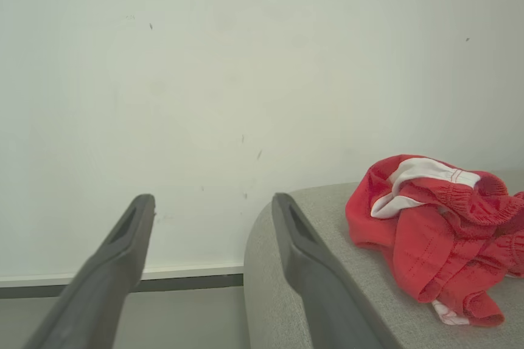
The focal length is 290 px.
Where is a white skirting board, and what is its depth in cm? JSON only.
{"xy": [230, 267], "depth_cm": 69.7}
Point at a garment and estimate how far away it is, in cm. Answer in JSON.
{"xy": [459, 234], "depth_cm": 25.4}
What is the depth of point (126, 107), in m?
0.54
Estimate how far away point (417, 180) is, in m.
0.26
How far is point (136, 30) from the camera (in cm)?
48.4
